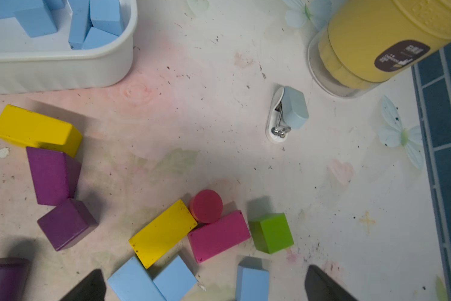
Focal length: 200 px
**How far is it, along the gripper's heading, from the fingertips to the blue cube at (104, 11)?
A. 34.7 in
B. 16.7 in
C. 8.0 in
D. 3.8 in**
C

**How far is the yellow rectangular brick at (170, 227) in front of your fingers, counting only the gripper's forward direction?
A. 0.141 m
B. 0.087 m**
B

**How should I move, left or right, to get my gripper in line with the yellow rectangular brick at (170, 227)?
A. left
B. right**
A

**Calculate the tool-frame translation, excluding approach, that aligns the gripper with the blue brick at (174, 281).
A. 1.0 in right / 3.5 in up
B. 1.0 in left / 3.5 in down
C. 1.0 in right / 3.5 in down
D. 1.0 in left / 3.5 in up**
B

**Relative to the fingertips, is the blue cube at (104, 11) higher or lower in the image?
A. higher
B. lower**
A

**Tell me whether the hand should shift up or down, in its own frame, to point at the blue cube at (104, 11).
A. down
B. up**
B

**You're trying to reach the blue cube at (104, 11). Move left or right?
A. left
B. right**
A

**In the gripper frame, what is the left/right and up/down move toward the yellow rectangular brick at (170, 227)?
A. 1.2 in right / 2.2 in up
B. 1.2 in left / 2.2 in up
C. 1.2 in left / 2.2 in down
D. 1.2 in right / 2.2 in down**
C

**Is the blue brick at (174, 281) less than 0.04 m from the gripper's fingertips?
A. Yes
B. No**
B

